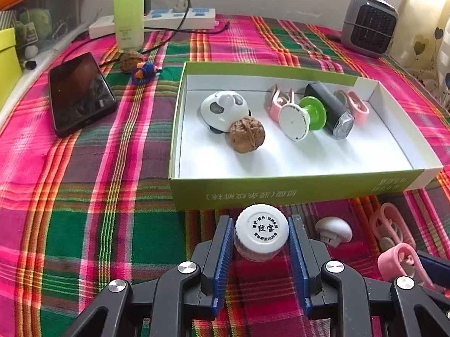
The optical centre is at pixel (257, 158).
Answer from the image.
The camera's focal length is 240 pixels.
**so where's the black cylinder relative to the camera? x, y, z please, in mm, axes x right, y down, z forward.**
(69, -48, 217)

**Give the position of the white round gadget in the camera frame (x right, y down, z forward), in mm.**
(-31, -46, 196)

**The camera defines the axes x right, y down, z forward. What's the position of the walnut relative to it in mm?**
(-9, -21, 180)

